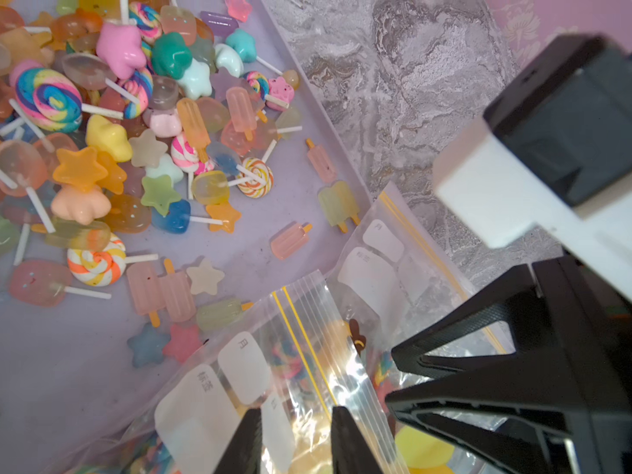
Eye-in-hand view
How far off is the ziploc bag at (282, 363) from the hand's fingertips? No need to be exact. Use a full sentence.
Right now, the ziploc bag at (282, 363) is 0.05 m from the gripper tips.
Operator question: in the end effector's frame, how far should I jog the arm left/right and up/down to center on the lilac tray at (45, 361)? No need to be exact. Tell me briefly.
It's 0.12 m to the left and 0.02 m down.
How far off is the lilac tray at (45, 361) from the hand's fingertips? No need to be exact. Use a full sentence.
Right now, the lilac tray is 0.13 m from the gripper tips.
